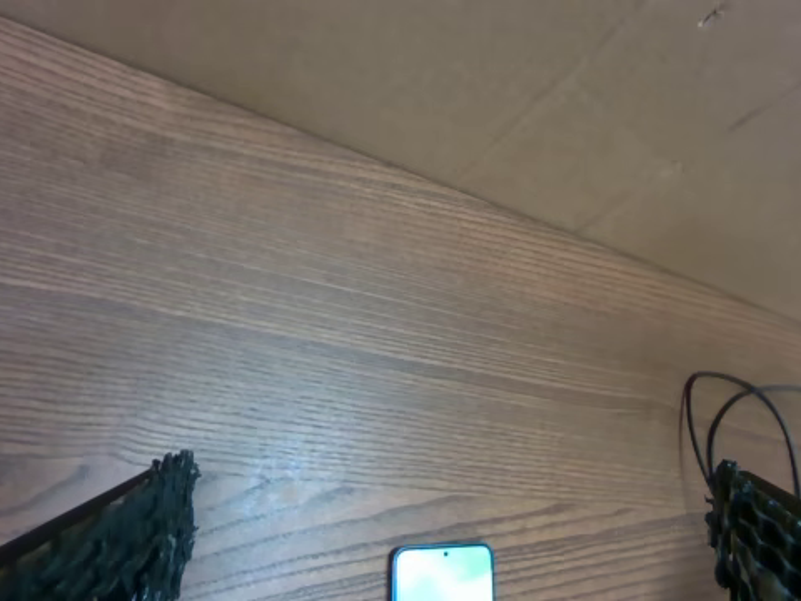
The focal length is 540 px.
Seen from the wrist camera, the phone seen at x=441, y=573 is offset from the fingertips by 0.011 meters to the left.
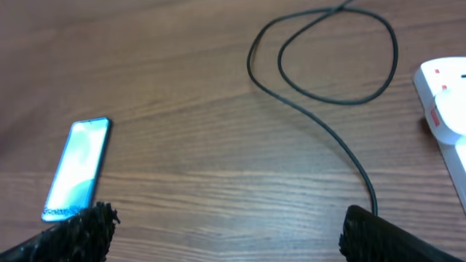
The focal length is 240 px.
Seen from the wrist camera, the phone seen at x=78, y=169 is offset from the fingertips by 0.228 meters to the left.
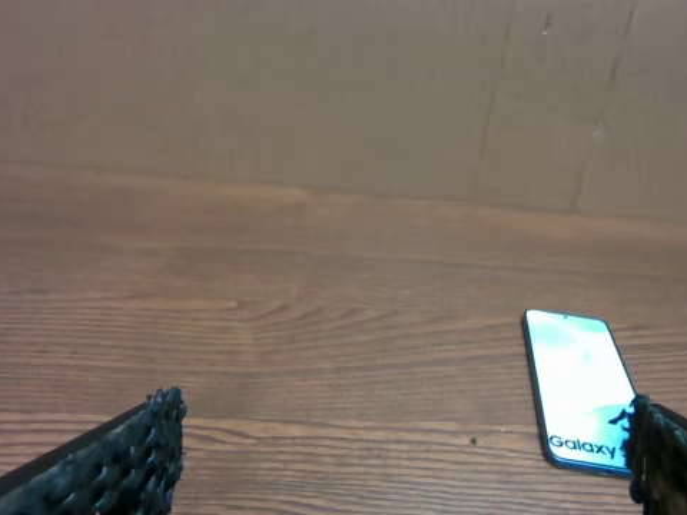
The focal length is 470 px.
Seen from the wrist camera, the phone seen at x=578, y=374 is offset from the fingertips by 0.128 meters to the right.
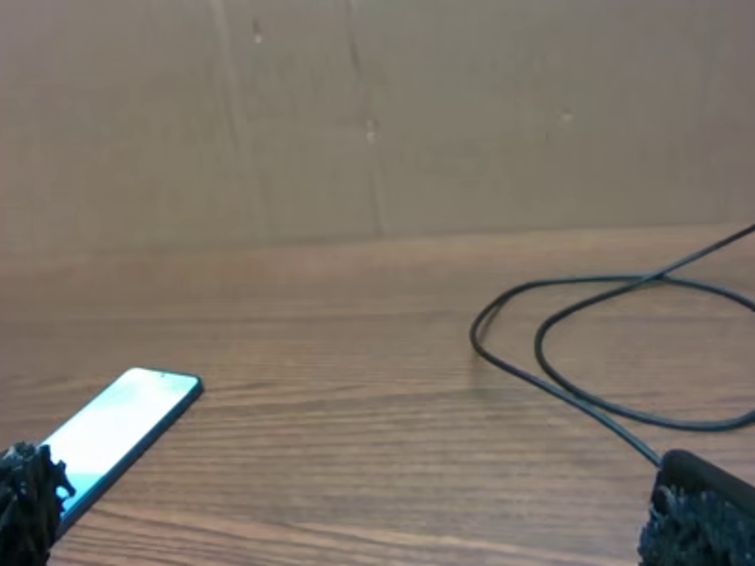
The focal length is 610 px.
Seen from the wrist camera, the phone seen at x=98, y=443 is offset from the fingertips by 0.176 meters to the left.
